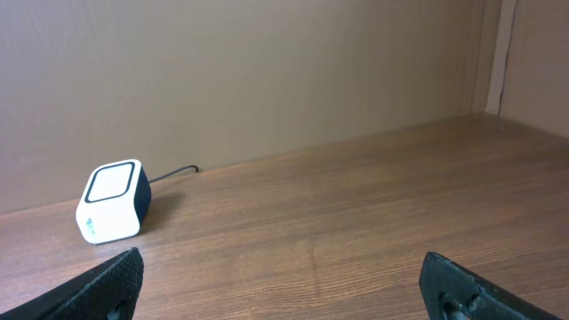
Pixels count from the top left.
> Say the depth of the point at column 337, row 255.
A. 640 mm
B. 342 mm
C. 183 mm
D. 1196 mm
B.
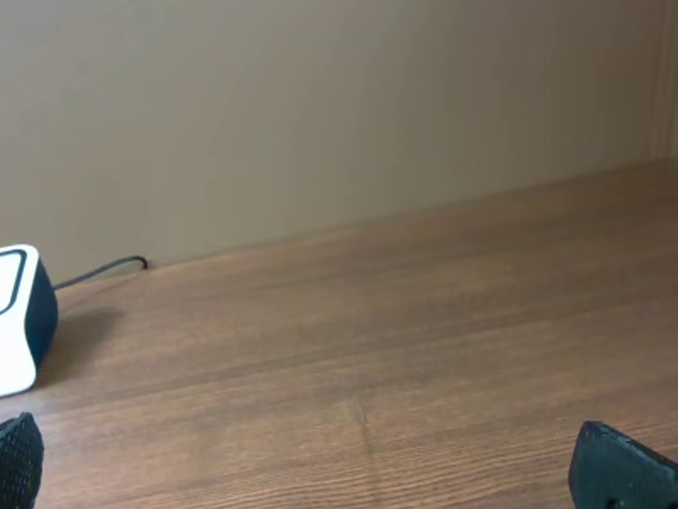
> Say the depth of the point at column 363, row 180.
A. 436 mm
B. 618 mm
B.
